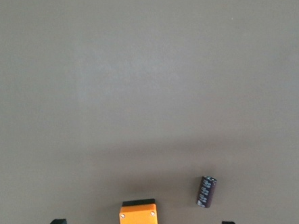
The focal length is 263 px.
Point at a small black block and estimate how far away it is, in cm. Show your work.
Location: (208, 191)
Edges: (202, 207), (209, 176)
Span in pixels = sqrt((209 - 202)**2 + (207 - 176)**2) = 32 px
Physical span ~ 6.6 cm
Depth = focal length * physical span / span in pixels = 263 * 6.6 / 32 = 54.2 cm
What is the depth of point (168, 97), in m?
0.548
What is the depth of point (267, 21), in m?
0.542
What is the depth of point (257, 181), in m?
0.583
